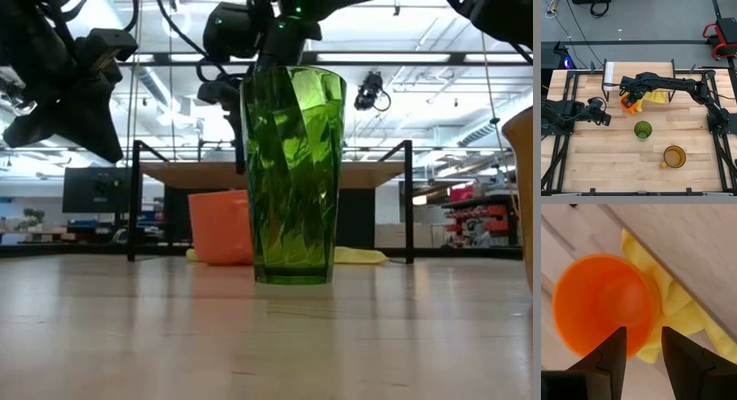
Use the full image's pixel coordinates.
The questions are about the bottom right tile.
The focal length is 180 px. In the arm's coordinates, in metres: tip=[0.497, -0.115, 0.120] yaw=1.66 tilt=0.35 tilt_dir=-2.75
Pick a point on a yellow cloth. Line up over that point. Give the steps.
Yellow cloth: pixel (686, 307)
Going straight down, the gripper lands at: (649, 315)
Error right in the picture ≈ 0.040 m
Error up in the picture ≈ 0.012 m
Picture right, in the arm's axes = (cos(yaw), sin(yaw)) = (cos(1.66), sin(1.66)) = (-0.089, 0.996)
Picture up, in the arm's axes = (-sin(yaw), cos(yaw)) = (-0.996, -0.089)
Move = error right × picture right + error up × picture up = 0.040 × (-0.089, 0.996) + 0.012 × (-0.996, -0.089) = (-0.016, 0.039) m
New position = tip + move = (0.497, -0.115) + (-0.016, 0.039) = (0.481, -0.076) m
Distance to move = √((-0.016)² + 0.039²) = 0.042 m
Lined up before moving (within 0.02 m)? 0.042 ≥ 0.02, so no
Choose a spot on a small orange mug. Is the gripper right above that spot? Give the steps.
Small orange mug: pixel (595, 302)
Going straight down, the gripper lands at: (649, 315)
Error right in the picture ≈ -0.057 m
Error up in the picture ≈ 0.017 m
Picture right, in the arm's axes = (cos(yaw), sin(yaw)) = (cos(1.66), sin(1.66)) = (-0.089, 0.996)
Picture up, in the arm's axes = (-sin(yaw), cos(yaw)) = (-0.996, -0.089)
Move = error right × picture right + error up × picture up = -0.057 × (-0.089, 0.996) + 0.017 × (-0.996, -0.089) = (-0.012, -0.058) m
New position = tip + move = (0.497, -0.115) + (-0.012, -0.058) = (0.485, -0.173) m
Distance to move = √((-0.012)² + (-0.058)²) = 0.059 m
Lined up (within 0.02 m)? 0.059 ≥ 0.02, so no
